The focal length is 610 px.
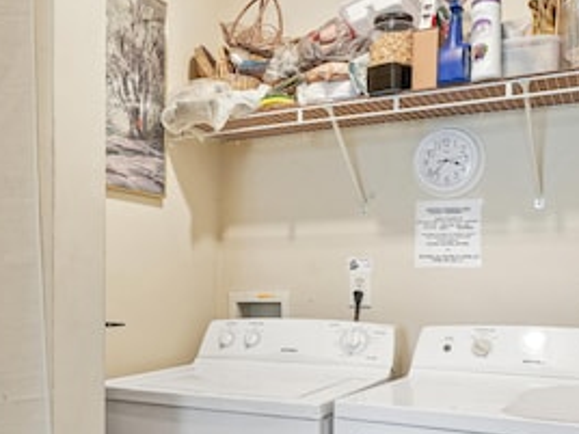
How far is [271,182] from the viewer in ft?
8.11

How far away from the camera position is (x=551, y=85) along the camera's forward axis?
1.84 meters

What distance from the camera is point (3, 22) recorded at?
875 millimetres

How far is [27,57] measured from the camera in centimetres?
88

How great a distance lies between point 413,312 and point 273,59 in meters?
1.04

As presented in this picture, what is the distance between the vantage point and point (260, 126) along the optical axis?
7.48 ft

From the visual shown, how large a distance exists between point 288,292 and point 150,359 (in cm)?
59

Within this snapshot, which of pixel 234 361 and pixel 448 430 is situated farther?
pixel 234 361

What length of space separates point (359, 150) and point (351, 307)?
0.59 metres

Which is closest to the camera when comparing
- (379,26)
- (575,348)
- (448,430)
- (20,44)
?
(20,44)

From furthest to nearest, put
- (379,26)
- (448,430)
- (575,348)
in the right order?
(379,26) → (575,348) → (448,430)

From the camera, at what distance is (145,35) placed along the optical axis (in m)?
2.24

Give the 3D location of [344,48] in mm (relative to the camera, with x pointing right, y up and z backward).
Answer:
(185, 554, -2156)

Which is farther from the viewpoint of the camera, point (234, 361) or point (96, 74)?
point (234, 361)

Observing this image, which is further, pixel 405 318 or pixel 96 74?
pixel 405 318

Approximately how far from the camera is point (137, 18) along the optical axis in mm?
2209

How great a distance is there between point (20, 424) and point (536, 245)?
170cm

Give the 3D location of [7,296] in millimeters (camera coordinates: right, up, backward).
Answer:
(-382, -111, -813)

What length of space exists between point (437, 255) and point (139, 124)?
1.14 metres

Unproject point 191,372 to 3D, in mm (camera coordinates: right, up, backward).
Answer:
(-342, -546, -2060)

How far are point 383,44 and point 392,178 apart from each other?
0.48 meters

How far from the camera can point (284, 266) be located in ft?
7.86

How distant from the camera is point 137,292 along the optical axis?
2.12 metres
